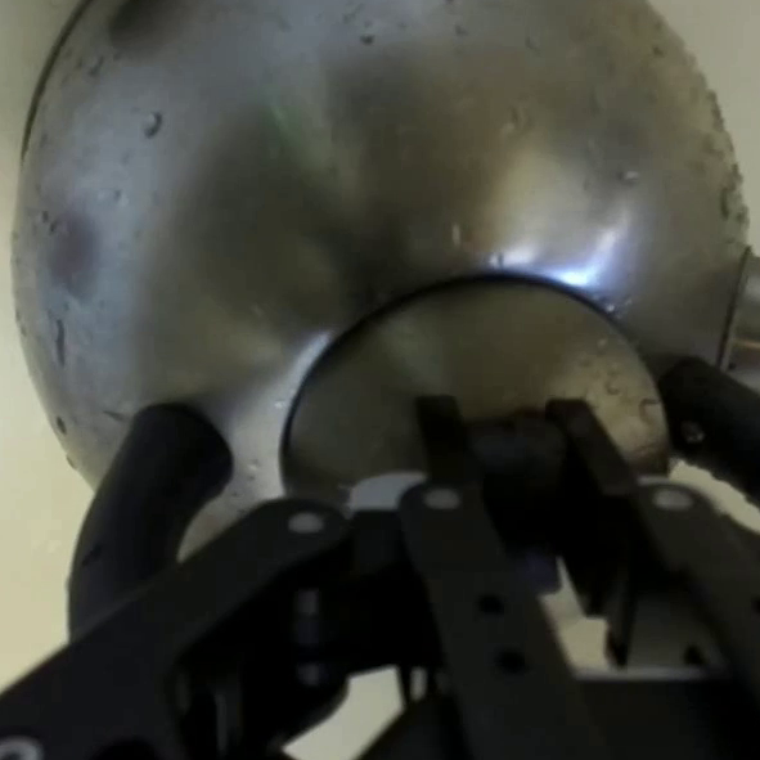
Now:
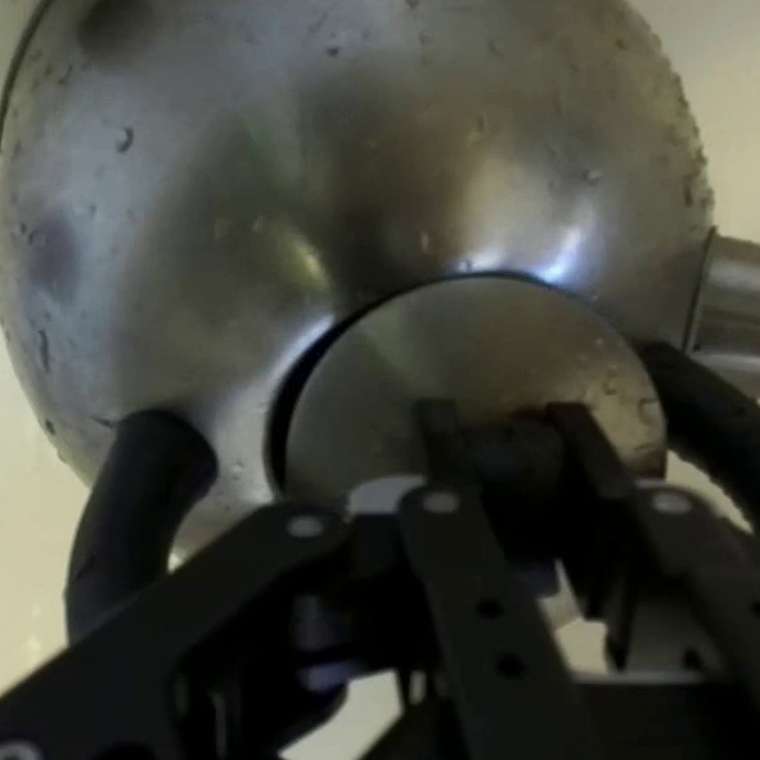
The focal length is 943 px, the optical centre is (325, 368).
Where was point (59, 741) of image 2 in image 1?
on the gripper
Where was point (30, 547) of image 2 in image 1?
[27, 583]
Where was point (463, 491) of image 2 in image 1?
on the gripper
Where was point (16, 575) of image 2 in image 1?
[10, 615]
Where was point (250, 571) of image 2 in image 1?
on the gripper
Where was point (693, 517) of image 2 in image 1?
on the gripper
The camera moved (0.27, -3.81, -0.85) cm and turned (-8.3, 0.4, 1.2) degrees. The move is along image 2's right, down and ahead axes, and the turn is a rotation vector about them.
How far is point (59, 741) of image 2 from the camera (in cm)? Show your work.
Match in image 1: it moves with the camera, so can't triangulate
Depth ~ 8.5 cm
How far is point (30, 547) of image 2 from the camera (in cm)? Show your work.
Match in image 1: (27, 583)
Lens distortion: small
With the camera's turn undone = (27, 583) rotated by (8.3, -0.4, -1.2) degrees = (30, 449)
Parallax in y = 449 - 547 = -98 px
Pixels from centre = 449 - 368 = 81 px
Depth = (focal length * move down - pixels from centre * move ahead) / parallax = (943 * (-3.81) - 81 * (-0.85)) / (-98) = (-3592.83 - (-68.85)) / (-98) = -3523.98 / (-98) = 36.0 cm
